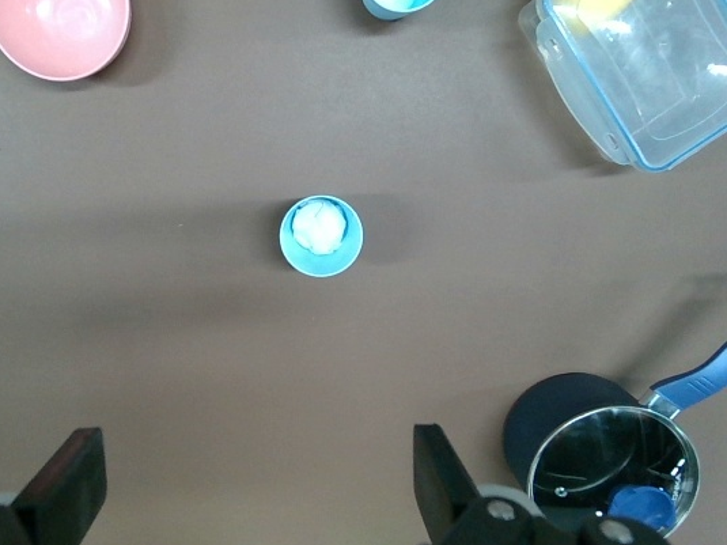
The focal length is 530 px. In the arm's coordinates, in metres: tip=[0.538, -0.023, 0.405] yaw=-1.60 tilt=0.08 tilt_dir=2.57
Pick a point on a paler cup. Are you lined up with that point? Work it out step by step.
Paler cup: at (320, 238)
Spot straight below the gripper: (296, 230)
Offset right in the image ≈ 0.023 m
Offset up in the image ≈ -0.009 m
Image right, in the arm's axes = (cos(yaw), sin(yaw)) = (cos(-1.60), sin(-1.60)) = (-0.029, -1.000)
Image up, in the arm's axes = (-sin(yaw), cos(yaw)) = (1.000, -0.029)
Move = offset right × image right + offset up × image up = 0.023 × (-0.029, -1.000) + (-0.009) × (1.000, -0.029) = (-0.010, -0.023) m
Target = tip + move = (0.538, -0.023) + (-0.010, -0.023) = (0.528, -0.046) m
Distance to move = √((-0.010)² + (-0.023)²) = 0.025 m
Lined up (within 0.02 m)? 0.025 ≥ 0.02, so no
